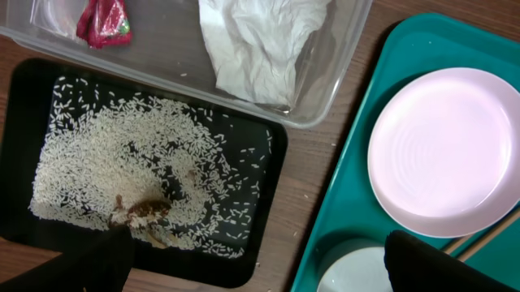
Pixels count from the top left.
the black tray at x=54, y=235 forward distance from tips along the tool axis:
15.6 centimeters
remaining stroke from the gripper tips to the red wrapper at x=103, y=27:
21.4 centimeters
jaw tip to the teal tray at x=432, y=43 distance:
31.2 centimeters
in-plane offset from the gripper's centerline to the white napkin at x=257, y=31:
0.3 centimeters left and 6.1 centimeters up
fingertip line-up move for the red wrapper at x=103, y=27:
15.6 centimeters left and 6.5 centimeters up
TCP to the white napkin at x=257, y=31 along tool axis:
20.8 centimeters
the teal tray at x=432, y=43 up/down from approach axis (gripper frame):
4.8 centimeters up
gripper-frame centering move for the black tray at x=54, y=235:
23.9 centimeters left and 15.4 centimeters down
